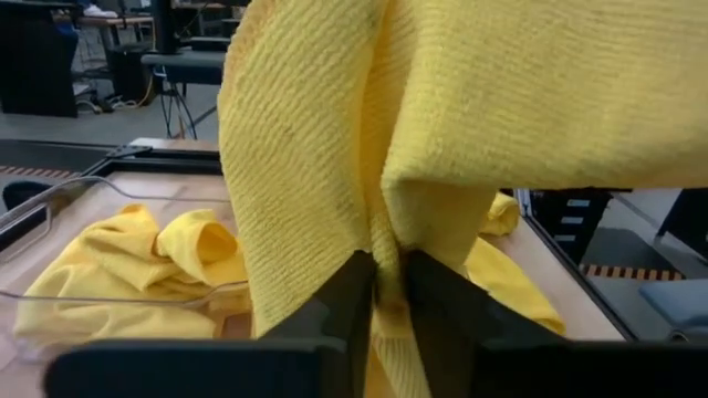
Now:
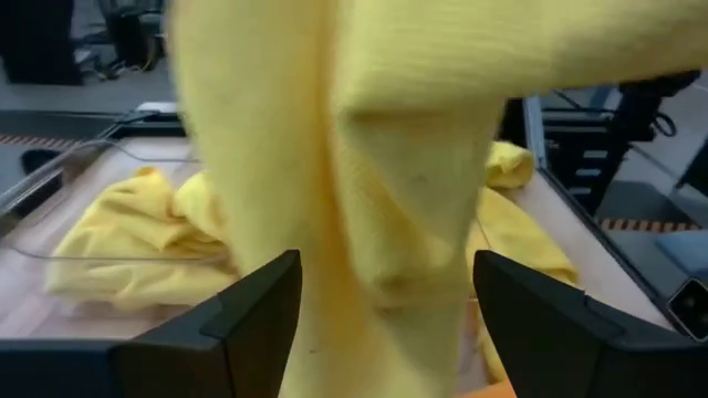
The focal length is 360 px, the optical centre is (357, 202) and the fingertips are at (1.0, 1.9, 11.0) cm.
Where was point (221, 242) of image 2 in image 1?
[205, 284]
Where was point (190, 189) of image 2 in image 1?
[177, 228]
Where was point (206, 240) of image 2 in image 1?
[189, 281]
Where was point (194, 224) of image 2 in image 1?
[178, 265]
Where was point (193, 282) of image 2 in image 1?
[171, 325]
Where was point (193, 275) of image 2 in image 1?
[172, 318]
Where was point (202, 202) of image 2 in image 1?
[188, 242]
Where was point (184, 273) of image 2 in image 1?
[162, 316]
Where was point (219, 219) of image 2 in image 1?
[204, 260]
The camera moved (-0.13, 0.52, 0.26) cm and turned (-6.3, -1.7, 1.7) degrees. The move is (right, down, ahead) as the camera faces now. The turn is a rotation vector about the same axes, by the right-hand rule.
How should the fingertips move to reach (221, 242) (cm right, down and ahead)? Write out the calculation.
Match in image 1: (205, 284)
Lens distortion: small
Corrected for the turn = (205, 284) rotated by (6.3, 1.7, -1.7) degrees = (222, 247)
Disparity in y = 247 - 242 = 5 px, too small to triangulate
Depth: about 32.2 cm
Right of the camera = (x - centre x) * depth / focal length = (221 - 357) * 32.2 / 360 = -12.2 cm
Down from the camera = (y - centre y) * depth / focal length = (242 - 202) * 32.2 / 360 = 3.6 cm
Offset = (right, down, depth) - fingertips = (-12.2, 3.6, 32.2) - (1.0, 1.9, 11.0) = (-13.2, 1.7, 21.2) cm
Between the fingers? no
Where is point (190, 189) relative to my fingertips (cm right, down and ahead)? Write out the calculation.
Match in image 1: (177, 228)
Lens distortion: small
Corrected for the turn = (177, 228) rotated by (6.3, 1.7, -1.7) degrees = (191, 193)
Disparity in y = 193 - 189 = 4 px, too small to triangulate
Depth: about 31.8 cm
Right of the camera = (x - centre x) * depth / focal length = (190 - 357) * 31.8 / 360 = -14.8 cm
Down from the camera = (y - centre y) * depth / focal length = (189 - 202) * 31.8 / 360 = -1.1 cm
Offset = (right, down, depth) - fingertips = (-14.8, -1.1, 31.8) - (1.0, 1.9, 11.0) = (-15.8, -3.0, 20.8) cm
Between the fingers? no
